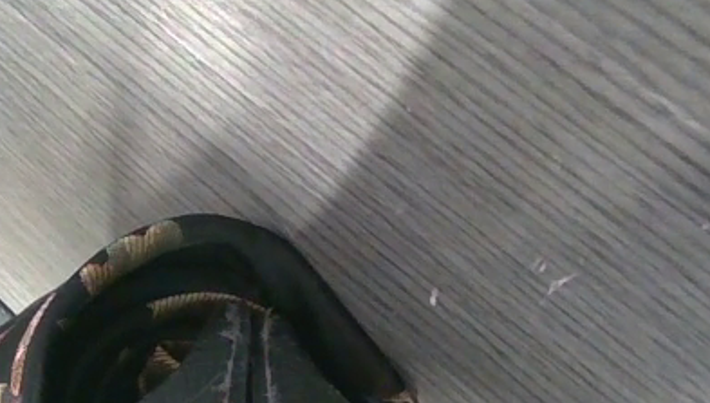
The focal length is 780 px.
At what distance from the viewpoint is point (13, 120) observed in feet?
0.590

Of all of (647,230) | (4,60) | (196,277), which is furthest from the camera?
(4,60)

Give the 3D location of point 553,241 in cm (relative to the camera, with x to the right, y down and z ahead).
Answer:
(2.5, 0.5, 10.2)

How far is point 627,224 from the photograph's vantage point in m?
0.094

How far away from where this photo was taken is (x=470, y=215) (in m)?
0.108

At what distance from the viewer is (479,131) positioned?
98 mm

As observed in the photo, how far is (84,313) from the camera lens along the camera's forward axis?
128mm

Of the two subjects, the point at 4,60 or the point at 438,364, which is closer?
the point at 438,364

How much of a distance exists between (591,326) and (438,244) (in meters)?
0.023

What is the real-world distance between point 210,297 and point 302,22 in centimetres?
5.6

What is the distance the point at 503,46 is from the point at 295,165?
0.045m

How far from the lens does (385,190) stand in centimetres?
11.5

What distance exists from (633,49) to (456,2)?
0.065 feet

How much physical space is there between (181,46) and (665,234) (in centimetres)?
7.6

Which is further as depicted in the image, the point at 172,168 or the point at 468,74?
the point at 172,168

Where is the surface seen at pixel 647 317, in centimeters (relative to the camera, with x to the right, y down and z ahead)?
(3.6, 1.4, 10.0)

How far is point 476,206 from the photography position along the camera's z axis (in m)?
0.106

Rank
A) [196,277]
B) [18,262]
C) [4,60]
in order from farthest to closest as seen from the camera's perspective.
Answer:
[18,262] > [4,60] > [196,277]

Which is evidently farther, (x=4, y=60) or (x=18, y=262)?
(x=18, y=262)

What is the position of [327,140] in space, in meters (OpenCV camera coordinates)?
(-0.004, -0.009, 0.116)

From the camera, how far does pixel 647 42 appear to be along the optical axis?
8.0cm

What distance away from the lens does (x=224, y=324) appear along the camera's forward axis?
0.125m
